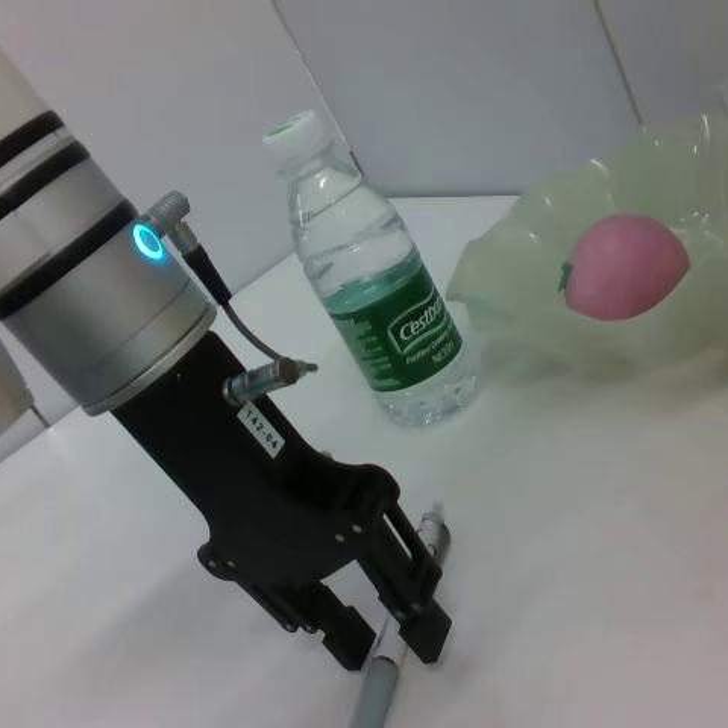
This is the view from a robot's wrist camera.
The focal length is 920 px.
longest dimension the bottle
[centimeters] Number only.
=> 18.1
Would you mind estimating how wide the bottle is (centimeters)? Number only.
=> 5.9
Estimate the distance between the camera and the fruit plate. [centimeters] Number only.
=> 53.4
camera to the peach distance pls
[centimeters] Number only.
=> 45.2
